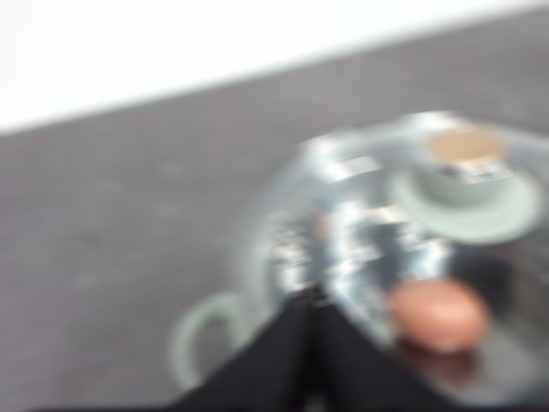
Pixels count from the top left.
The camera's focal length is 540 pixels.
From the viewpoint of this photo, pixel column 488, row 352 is 35.5 centimetres away.
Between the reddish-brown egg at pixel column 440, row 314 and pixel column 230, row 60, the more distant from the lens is pixel column 230, row 60.
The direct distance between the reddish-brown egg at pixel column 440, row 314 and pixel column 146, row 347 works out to 23.1 centimetres.
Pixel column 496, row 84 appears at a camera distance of 66.5 centimetres.
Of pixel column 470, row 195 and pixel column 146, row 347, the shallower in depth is pixel column 470, row 195.
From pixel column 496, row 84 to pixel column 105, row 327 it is 52.7 centimetres.
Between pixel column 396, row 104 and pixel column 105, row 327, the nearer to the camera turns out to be pixel column 105, row 327.
